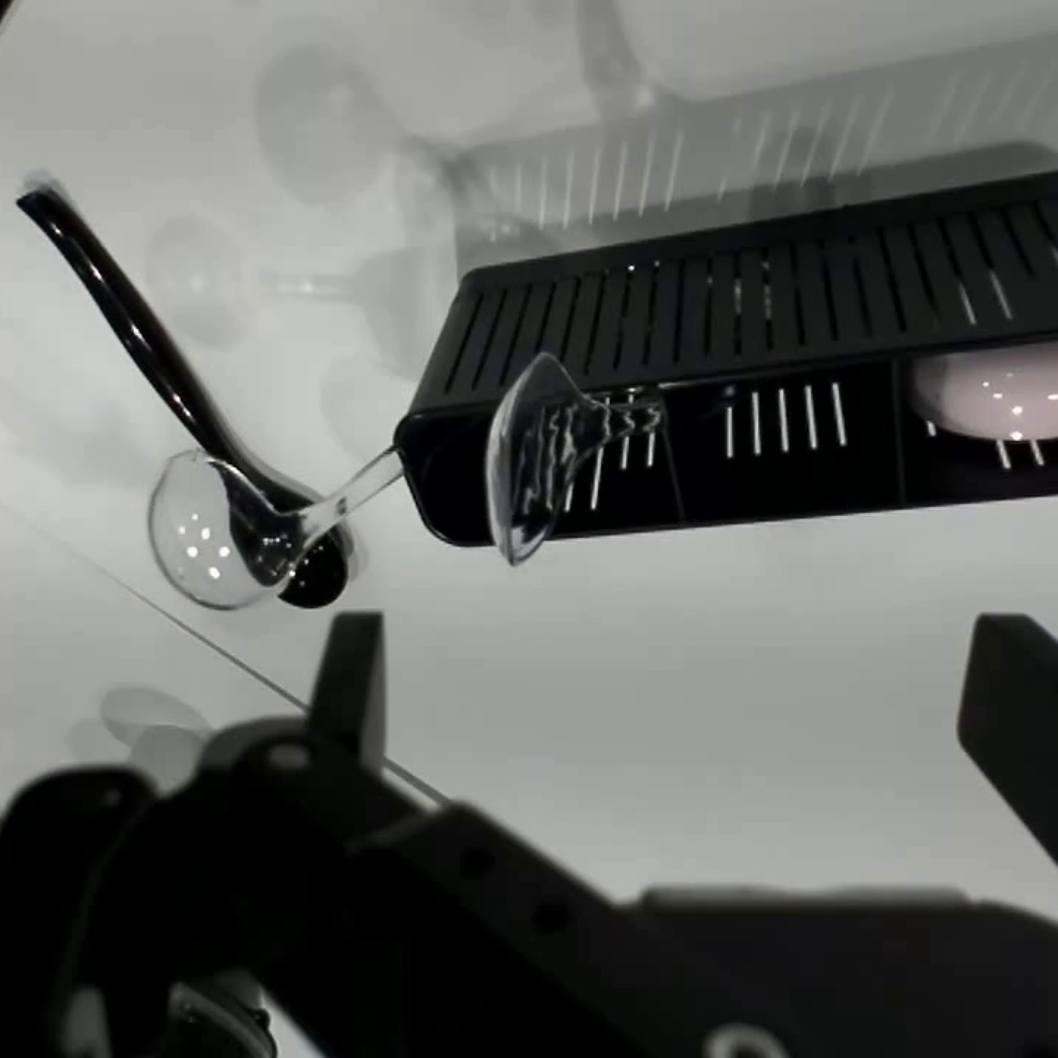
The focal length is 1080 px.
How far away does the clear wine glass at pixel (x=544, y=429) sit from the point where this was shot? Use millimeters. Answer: The camera is 325 millimetres from the clear wine glass at pixel (x=544, y=429).
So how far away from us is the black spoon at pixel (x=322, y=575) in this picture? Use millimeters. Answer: Depth: 579 millimetres.
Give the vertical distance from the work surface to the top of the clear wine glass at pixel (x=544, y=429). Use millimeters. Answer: It reaches 182 millimetres.
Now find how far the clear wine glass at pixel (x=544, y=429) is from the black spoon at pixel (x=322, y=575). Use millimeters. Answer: About 279 millimetres.
